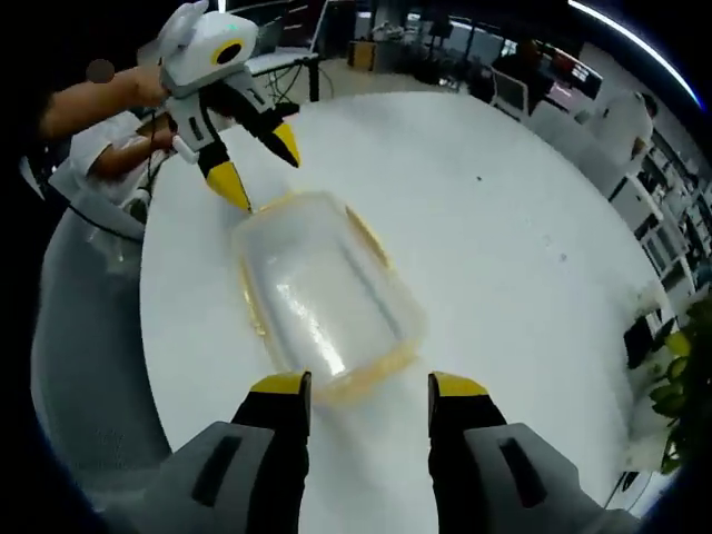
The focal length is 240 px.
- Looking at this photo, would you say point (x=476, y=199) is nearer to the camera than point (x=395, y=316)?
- no
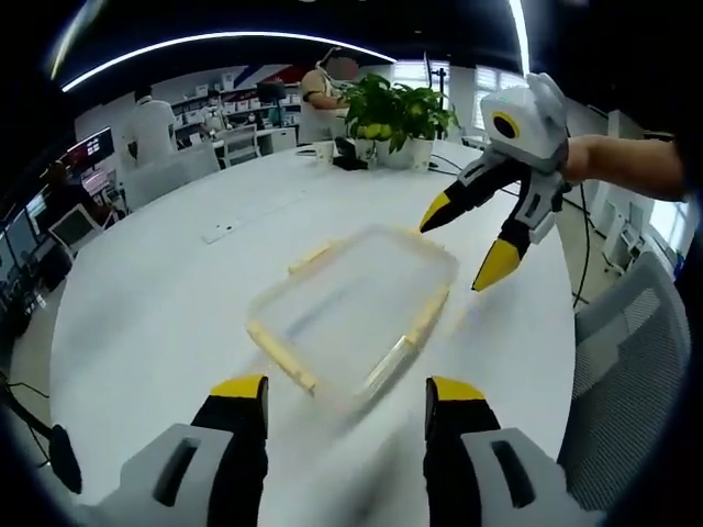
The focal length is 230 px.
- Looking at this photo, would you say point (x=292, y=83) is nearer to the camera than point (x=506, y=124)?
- no
